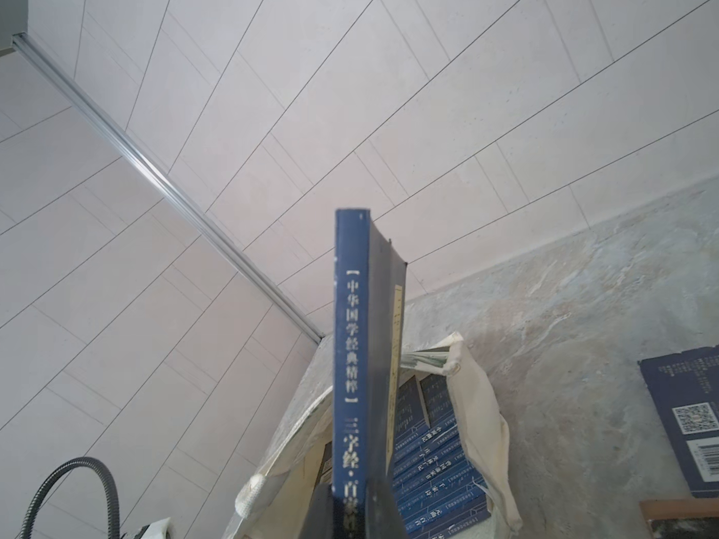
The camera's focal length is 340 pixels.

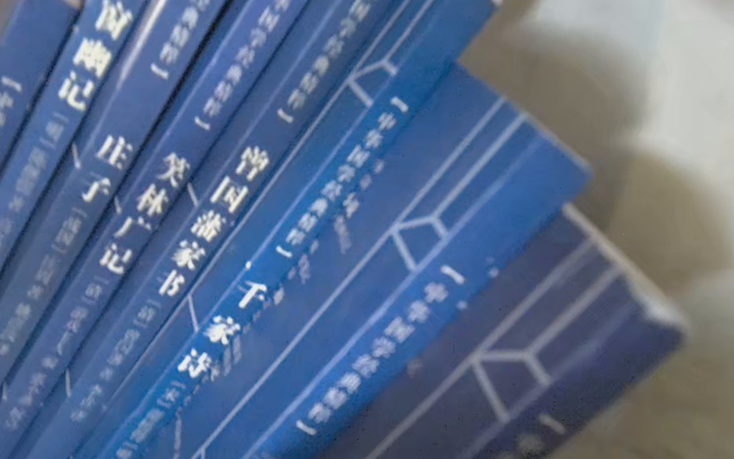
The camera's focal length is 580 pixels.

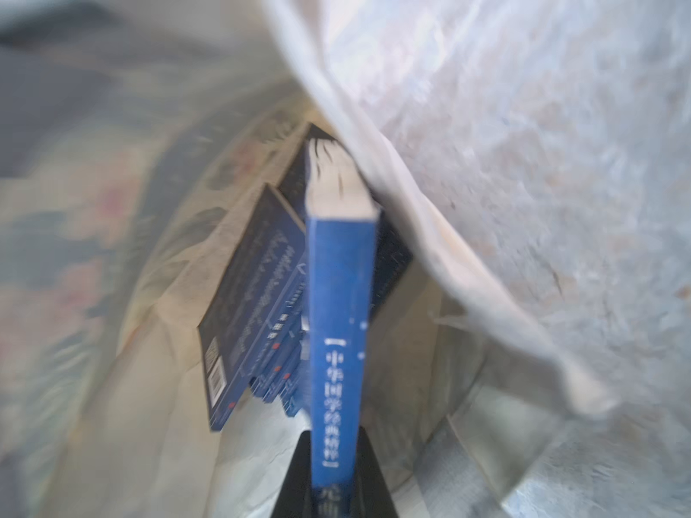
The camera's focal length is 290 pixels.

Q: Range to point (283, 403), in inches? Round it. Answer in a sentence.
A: From the viewpoint of this photo, point (283, 403) is 8 inches away.
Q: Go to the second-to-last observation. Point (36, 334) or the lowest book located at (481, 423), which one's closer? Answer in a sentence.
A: Between the lowest book located at (481, 423) and point (36, 334), the one that comes first in depth is the lowest book located at (481, 423).
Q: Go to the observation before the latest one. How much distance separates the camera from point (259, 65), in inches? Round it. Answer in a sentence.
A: The distance from the camera to point (259, 65) comes out to 3 inches.
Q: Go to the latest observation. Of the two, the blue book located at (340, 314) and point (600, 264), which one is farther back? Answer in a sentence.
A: Given the blue book located at (340, 314) and point (600, 264), the farther one from the lens is point (600, 264).
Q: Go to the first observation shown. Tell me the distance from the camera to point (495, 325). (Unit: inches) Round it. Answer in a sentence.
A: Point (495, 325) is at a depth of 22 inches.
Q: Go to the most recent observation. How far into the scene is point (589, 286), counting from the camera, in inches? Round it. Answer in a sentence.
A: From where the picture was taken, point (589, 286) is about 6 inches away.
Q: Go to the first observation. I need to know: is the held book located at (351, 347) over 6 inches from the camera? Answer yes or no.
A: no
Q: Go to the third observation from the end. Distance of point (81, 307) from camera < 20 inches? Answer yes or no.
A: no
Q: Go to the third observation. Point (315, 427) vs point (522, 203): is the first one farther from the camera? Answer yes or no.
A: no
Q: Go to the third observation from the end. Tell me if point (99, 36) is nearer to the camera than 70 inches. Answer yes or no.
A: yes
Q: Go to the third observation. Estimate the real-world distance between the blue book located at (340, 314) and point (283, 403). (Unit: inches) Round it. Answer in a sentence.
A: Between the blue book located at (340, 314) and point (283, 403), the distance is 7 inches.
